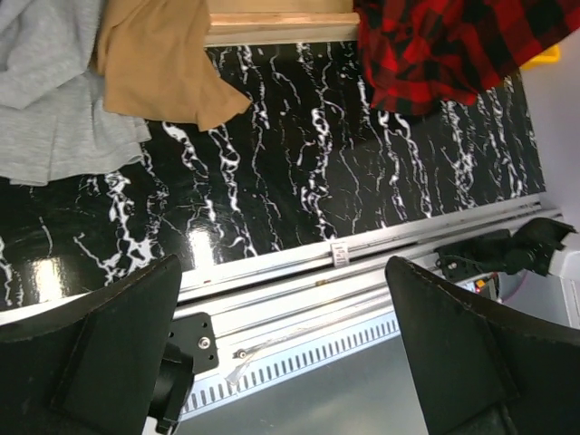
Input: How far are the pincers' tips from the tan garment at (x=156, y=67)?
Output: Approx. 33.8 centimeters
